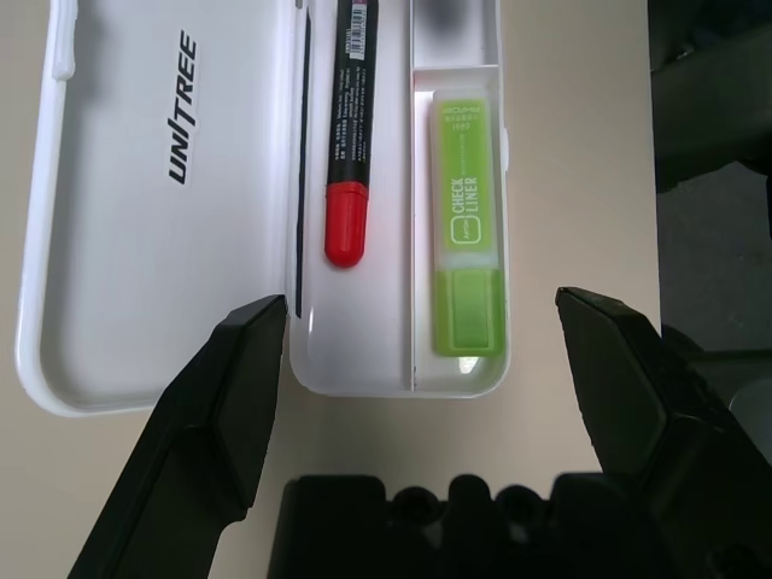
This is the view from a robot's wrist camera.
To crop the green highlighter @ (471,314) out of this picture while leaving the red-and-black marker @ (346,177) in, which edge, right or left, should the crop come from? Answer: right
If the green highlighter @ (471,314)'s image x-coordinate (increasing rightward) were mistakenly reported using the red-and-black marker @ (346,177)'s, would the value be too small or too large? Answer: too small
